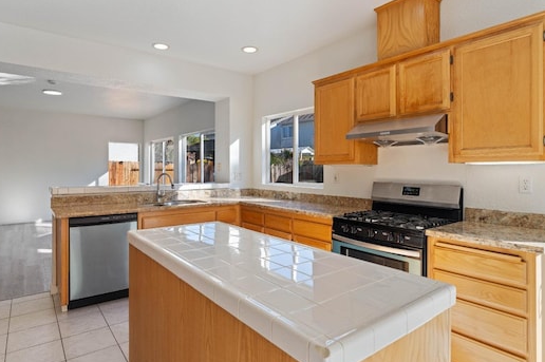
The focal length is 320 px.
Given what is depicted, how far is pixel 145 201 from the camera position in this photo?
12.6 ft

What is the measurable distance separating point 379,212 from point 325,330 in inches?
89.2

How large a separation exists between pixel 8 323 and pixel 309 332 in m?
3.09

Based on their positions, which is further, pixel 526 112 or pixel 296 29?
pixel 296 29

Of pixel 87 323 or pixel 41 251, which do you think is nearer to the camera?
pixel 87 323

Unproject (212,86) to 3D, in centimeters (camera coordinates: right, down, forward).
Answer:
(-81, -128, 416)

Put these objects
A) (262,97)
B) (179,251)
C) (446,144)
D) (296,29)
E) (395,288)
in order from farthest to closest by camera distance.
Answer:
(262,97) → (296,29) → (446,144) → (179,251) → (395,288)

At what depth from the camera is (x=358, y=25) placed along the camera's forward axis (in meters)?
2.99

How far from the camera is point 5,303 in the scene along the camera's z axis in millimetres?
2950

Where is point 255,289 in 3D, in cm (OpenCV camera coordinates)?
(-5, 33, 97)

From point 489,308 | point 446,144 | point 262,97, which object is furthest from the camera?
point 262,97

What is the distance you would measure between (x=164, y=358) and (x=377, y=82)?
8.06 ft

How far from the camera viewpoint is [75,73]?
10.2 ft

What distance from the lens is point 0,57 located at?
2718 mm

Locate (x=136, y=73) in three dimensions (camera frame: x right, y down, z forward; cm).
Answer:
(-156, -124, 351)

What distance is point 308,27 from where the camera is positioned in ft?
9.98

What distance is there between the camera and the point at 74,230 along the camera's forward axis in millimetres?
2822

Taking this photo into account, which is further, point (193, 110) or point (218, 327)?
point (193, 110)

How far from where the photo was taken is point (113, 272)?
3056 millimetres

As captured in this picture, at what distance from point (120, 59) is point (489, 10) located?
11.2 ft

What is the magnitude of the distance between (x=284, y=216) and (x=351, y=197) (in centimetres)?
71

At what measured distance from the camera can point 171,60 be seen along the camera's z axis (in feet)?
12.4

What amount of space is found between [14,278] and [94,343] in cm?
210
